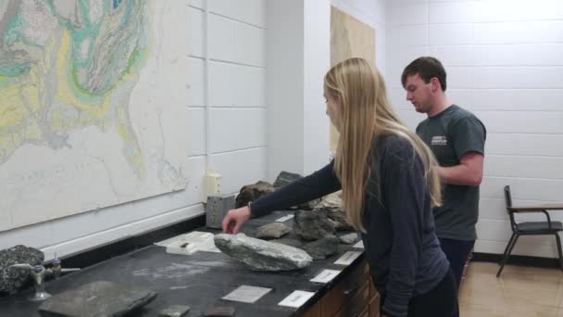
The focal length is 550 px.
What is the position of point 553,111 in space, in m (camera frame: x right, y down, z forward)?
(2.50, -0.43, 5.04)

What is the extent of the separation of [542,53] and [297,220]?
381 centimetres

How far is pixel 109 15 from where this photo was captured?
1.97m

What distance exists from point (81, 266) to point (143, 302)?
533 millimetres

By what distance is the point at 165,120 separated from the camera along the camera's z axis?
2299mm

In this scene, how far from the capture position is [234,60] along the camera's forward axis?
112 inches

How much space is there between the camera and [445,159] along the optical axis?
2.61 metres

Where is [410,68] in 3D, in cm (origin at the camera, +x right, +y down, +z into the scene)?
(65, -45, 275)

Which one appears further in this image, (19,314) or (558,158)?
(558,158)

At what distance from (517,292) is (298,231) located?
2.91 m

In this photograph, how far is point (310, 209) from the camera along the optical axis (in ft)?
8.68

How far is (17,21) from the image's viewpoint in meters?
1.64

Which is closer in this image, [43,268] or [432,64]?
[43,268]

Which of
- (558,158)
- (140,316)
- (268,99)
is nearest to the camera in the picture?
(140,316)

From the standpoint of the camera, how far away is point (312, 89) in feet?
10.7

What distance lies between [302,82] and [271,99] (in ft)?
0.70

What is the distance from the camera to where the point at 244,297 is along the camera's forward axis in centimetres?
155

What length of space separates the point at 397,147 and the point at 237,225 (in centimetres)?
79

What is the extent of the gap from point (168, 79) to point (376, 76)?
992mm

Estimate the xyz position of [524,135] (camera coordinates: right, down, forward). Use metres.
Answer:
(2.27, -0.21, 5.12)

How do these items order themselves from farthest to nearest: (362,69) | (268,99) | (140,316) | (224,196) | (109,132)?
(268,99), (224,196), (109,132), (362,69), (140,316)

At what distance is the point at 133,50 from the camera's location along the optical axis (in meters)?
2.09

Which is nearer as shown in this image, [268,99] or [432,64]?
[432,64]
